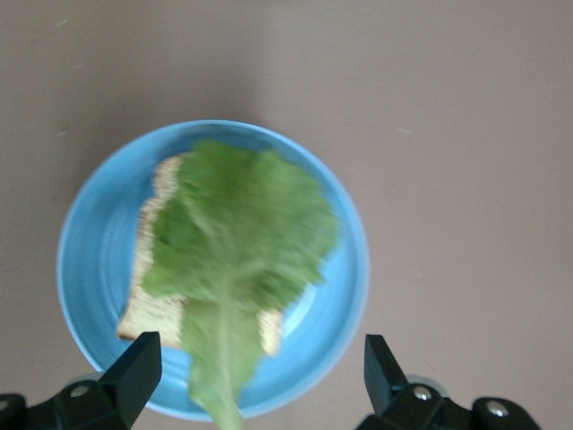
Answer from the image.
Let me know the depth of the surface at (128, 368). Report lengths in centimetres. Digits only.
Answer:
12.1
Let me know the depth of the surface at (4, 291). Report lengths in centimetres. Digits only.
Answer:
23.3
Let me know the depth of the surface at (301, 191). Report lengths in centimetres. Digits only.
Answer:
21.6
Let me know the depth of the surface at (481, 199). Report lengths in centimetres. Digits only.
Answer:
26.6
